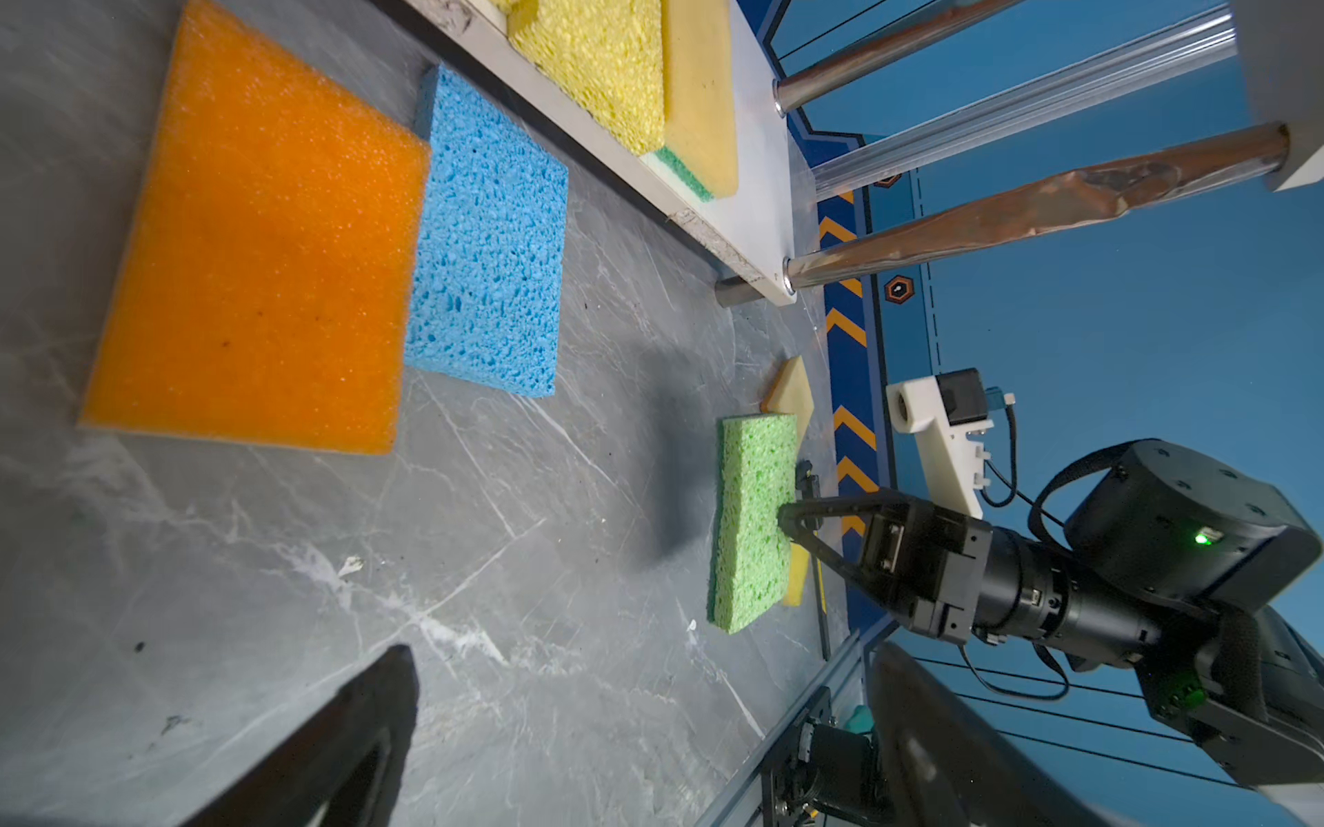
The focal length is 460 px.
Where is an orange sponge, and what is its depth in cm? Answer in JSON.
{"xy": [259, 308], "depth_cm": 13.3}
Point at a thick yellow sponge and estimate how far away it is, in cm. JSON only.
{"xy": [590, 41], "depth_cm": 17.3}
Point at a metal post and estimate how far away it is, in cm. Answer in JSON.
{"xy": [1096, 194], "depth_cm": 28.7}
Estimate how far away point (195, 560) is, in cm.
13.3
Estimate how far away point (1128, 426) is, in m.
0.604
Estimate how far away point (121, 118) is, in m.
0.129
